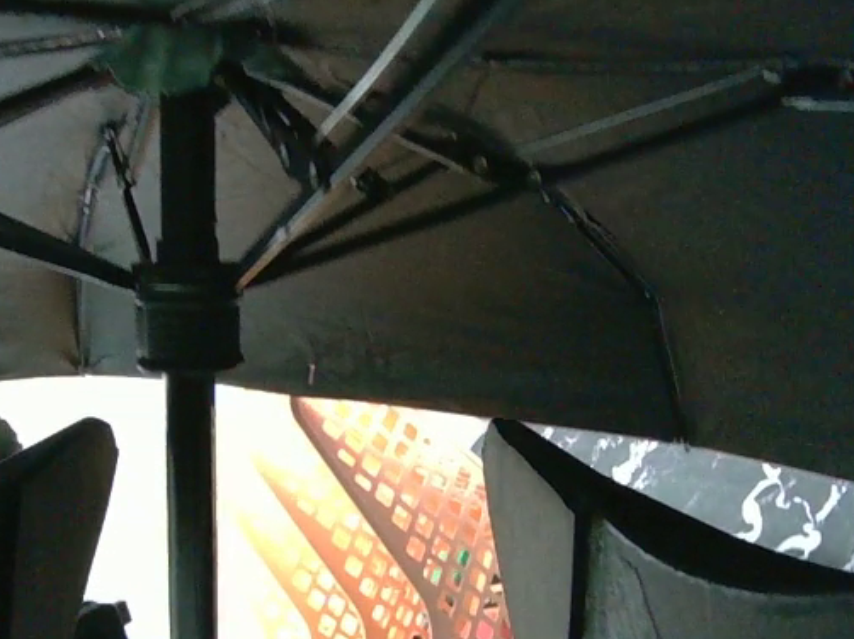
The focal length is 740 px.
Query: which way to nudge the arm for the thin dark rod at (189, 111), left or right
Result: left
Query: Project the fingertip-to-thin dark rod at (189, 111) vector onto the approach axis: how long is it? Use centimetres. Digits only.
Result: 5
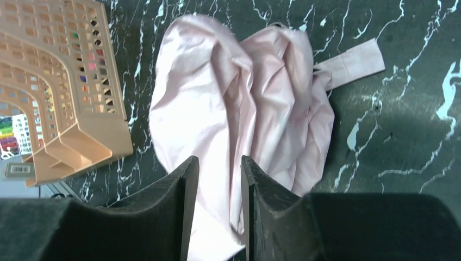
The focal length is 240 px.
Query: which way to nudge the arm for the pink fabric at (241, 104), left or right
Result: right
Query: Project the fingertip-to-pink fabric vector onto the approach axis: how long is it? Use centimetres. Digits only.
Result: 5
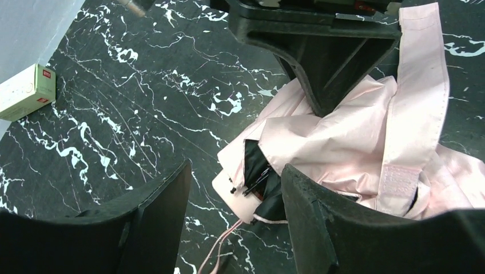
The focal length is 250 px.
Query: which way to nudge the arm for the pink strap at (418, 104), left or right
Result: right
Query: Project the fingertip-to-pink strap at (418, 104) vector onto the approach axis: how long is it? Use centimetres. Digits only.
Result: 3
